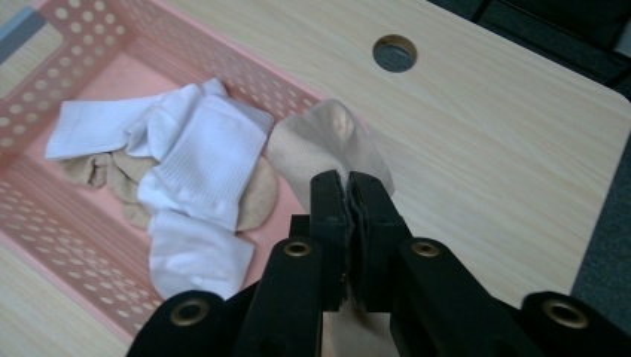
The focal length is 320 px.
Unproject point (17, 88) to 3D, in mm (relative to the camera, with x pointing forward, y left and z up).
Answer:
(281, 260, 80)

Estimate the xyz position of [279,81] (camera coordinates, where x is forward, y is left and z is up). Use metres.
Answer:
(0.256, 0.028, 0.078)

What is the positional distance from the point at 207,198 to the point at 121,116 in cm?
13.4

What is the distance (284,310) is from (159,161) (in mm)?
256

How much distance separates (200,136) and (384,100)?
0.187 m

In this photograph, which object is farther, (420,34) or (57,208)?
(420,34)

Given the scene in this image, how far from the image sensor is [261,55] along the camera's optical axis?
349 mm

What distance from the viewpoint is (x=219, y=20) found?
1.183 ft

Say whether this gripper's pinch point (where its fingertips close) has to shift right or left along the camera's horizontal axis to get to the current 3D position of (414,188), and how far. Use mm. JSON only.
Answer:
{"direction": "right", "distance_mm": 87}

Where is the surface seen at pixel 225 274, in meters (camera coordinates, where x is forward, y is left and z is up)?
(0.270, 0.074, -0.080)

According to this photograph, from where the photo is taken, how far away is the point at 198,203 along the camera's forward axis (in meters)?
0.271

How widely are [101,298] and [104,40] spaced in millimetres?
254

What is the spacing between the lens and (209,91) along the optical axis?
0.318 meters

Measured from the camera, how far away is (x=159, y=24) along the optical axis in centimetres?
29.7

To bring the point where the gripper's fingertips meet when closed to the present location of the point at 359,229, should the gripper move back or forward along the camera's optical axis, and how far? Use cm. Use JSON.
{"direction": "back", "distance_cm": 2.6}

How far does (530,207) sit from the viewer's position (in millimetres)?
307

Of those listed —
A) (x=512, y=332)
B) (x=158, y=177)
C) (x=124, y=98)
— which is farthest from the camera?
(x=124, y=98)

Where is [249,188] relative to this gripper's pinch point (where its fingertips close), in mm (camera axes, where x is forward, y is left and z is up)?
(182, 68, 0)

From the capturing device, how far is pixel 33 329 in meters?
0.272

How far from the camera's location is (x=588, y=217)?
11.98 inches

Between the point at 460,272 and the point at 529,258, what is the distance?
28.9 cm

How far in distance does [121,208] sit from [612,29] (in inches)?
55.88

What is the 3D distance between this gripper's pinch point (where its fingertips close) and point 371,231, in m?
0.034

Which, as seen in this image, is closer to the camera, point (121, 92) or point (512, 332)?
point (512, 332)

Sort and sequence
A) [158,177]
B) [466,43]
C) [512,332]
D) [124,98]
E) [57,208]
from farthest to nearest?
[466,43], [124,98], [57,208], [158,177], [512,332]

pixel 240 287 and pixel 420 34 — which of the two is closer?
pixel 240 287

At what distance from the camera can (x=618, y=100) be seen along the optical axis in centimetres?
33.8
